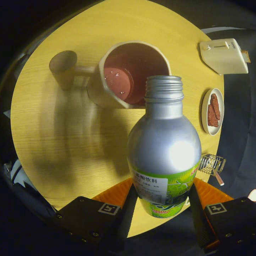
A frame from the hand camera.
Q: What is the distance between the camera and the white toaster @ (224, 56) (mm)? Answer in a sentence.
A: The z-distance from the camera to the white toaster @ (224, 56) is 210 mm.
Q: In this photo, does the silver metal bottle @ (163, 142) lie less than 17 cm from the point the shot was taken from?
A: yep
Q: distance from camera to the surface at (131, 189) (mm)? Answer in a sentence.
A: Relative to the camera, the surface at (131, 189) sits at a depth of 114 mm.
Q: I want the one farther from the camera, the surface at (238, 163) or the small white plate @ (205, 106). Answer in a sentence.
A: Comparing the surface at (238, 163) with the small white plate @ (205, 106), the object at greater depth is the surface at (238, 163).
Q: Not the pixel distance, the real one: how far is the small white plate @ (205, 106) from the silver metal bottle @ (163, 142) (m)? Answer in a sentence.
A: The actual distance between the small white plate @ (205, 106) and the silver metal bottle @ (163, 142) is close to 0.356 m.
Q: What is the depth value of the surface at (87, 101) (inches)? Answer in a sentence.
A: The surface at (87, 101) has a depth from the camera of 8.3 in.
